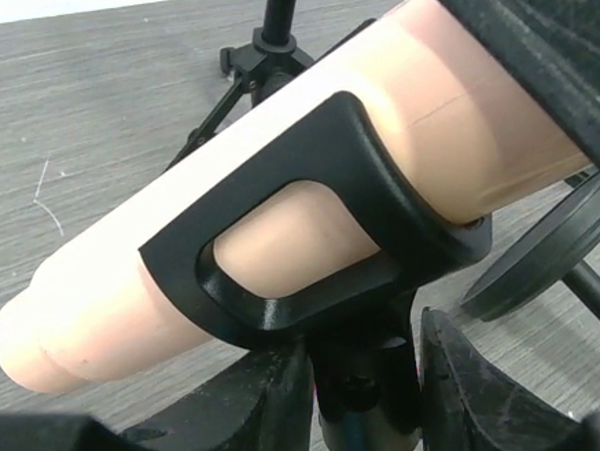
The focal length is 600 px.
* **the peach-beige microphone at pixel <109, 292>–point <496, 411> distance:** 6.7 cm.
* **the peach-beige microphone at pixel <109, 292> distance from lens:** 10.5 cm.
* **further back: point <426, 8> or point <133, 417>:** Point <133, 417>.
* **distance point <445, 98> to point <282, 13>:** 24.3 cm.
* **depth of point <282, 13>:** 29.7 cm.
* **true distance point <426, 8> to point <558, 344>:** 30.3 cm.
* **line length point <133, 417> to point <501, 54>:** 25.2 cm.
